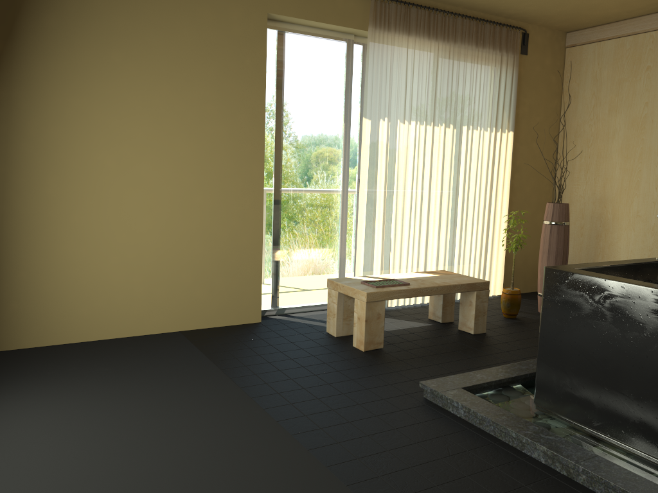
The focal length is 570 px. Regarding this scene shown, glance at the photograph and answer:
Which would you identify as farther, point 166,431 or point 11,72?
point 11,72

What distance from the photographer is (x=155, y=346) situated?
374cm

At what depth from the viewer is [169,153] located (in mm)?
3913

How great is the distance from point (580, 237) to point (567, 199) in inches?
16.1

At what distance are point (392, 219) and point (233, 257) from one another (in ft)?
4.76

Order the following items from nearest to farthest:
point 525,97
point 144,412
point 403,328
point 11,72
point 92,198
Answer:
point 144,412
point 11,72
point 92,198
point 403,328
point 525,97

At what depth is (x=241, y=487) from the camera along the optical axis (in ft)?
6.94

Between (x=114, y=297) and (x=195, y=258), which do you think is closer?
(x=114, y=297)

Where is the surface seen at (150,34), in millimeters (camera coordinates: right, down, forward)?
(-1181, -1340, 3761)

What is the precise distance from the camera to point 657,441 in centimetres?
234

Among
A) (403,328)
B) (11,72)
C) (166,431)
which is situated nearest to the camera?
(166,431)

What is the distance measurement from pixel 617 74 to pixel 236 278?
3977 millimetres

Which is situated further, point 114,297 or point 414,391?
point 114,297

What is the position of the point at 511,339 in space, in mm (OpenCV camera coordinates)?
(1342, 746, 4184)

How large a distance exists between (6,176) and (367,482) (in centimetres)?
278

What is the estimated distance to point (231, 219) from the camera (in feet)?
13.8

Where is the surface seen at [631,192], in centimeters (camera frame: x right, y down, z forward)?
(277, -41, 522)

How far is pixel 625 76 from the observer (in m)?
5.24

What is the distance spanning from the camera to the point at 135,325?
12.9 feet

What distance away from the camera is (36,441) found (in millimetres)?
2408

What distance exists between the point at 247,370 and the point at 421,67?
2.99 metres

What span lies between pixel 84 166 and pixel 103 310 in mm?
959

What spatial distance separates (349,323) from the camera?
412 centimetres
